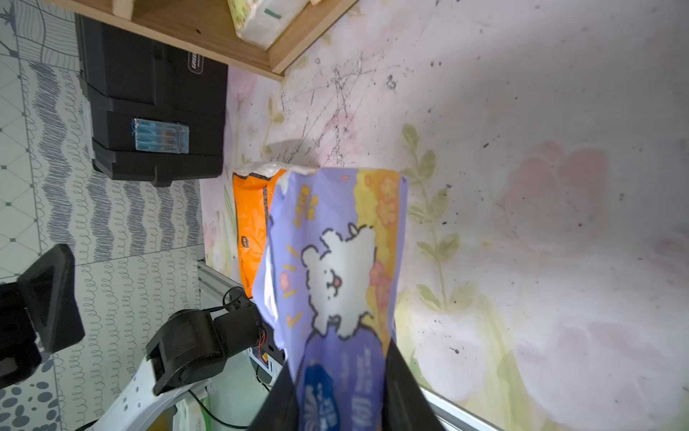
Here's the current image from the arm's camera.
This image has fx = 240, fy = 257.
Can you tell how far the spot at column 219, row 16 is from the camera?

Approx. 0.273 m.

Is the distance from the camera to the spot at column 592, row 277 greater than the distance to the spot at column 484, row 414?

No.

How far is the spot at column 219, row 16 away from the spot at column 510, row 276?

Approx. 0.375 m.

Which has the larger depth value, the spot at column 168, row 40 or the spot at column 456, row 78?

The spot at column 168, row 40.

Please tell me the depth of the spot at column 457, row 228 as seen from the camera.

Approx. 0.197 m.

So how far away from us is the spot at column 510, row 276 in this picture?

Approx. 0.175 m.

